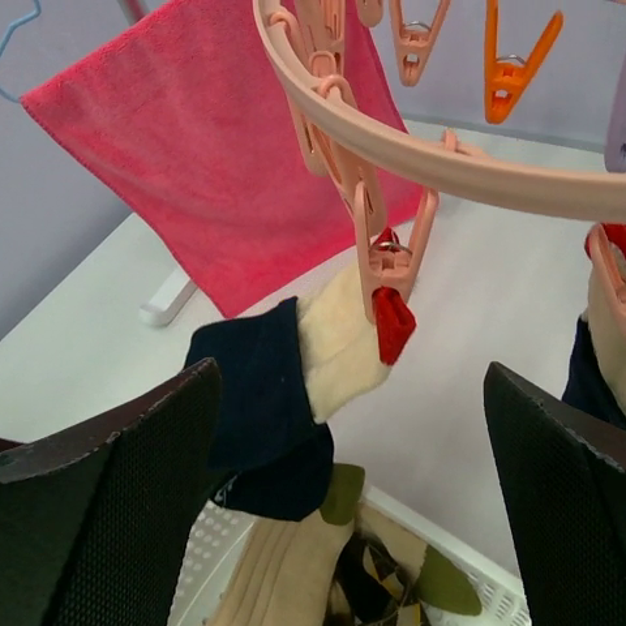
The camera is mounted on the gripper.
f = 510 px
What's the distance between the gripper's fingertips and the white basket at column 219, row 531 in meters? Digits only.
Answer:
0.333
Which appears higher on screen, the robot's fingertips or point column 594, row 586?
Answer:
the robot's fingertips
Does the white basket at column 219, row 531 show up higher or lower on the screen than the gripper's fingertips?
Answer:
lower
